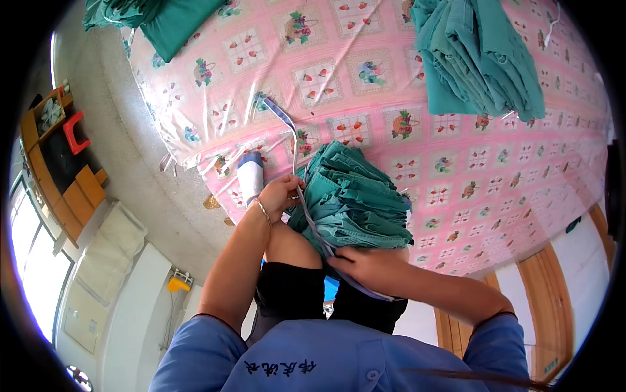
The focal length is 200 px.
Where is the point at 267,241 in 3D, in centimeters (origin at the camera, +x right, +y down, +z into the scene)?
(-9.2, 9.4, 36.0)

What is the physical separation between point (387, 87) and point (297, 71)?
0.746 feet

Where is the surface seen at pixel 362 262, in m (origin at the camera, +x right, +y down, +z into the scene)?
(0.070, 0.108, 0.287)

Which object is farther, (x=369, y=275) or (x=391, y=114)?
(x=391, y=114)

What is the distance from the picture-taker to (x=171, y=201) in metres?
1.24

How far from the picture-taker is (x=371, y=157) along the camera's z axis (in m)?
0.58

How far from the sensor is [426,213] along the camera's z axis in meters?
0.72

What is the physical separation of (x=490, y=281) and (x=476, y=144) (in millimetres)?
2609

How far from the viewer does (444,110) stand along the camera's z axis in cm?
42.6

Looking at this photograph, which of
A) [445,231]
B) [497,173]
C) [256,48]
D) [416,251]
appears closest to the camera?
[256,48]

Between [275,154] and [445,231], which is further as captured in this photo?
[445,231]

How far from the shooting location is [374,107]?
1.559 feet

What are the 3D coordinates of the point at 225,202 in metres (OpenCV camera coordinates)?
(-0.373, 0.048, 0.761)

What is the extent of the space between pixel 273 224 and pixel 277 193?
0.209 ft

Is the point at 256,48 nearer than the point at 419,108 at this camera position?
Yes

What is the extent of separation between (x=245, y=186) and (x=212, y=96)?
0.31m

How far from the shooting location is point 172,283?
2161 mm

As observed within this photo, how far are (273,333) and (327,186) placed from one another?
0.824 ft

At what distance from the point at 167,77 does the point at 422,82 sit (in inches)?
29.55

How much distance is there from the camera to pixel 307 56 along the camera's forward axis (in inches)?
15.85

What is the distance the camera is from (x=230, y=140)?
0.57 meters

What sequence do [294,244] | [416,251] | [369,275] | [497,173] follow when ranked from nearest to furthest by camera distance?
[369,275] < [294,244] < [497,173] < [416,251]

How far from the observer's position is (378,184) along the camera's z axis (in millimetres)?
403
